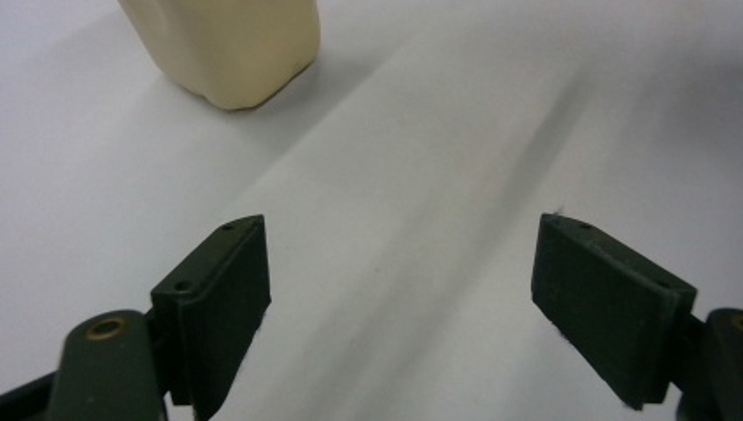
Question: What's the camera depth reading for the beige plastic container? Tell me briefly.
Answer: Its depth is about 18.4 cm.

